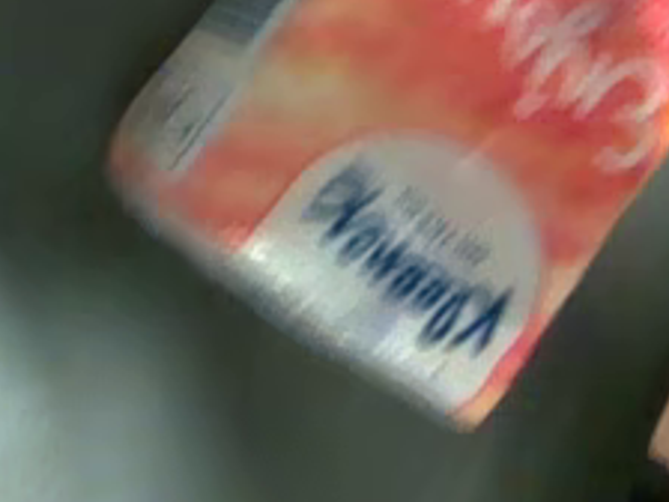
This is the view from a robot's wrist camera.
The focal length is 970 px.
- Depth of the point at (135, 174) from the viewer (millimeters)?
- 108mm
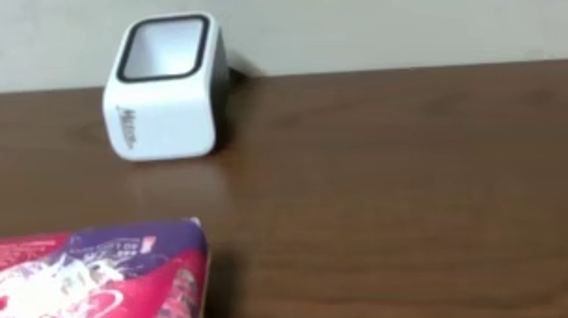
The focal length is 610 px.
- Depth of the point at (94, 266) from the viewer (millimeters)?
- 297mm
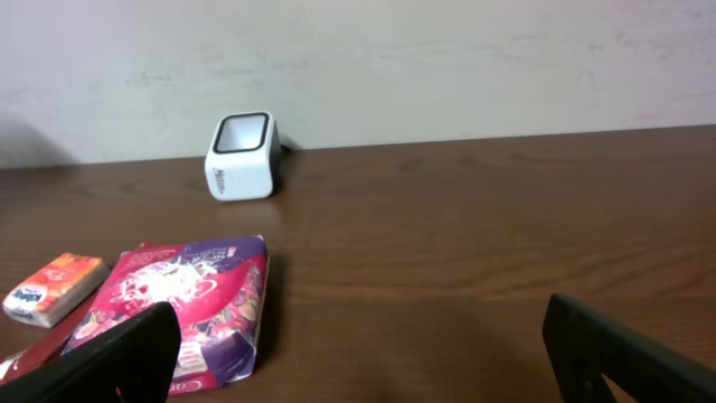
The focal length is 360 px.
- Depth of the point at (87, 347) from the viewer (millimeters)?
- 69mm
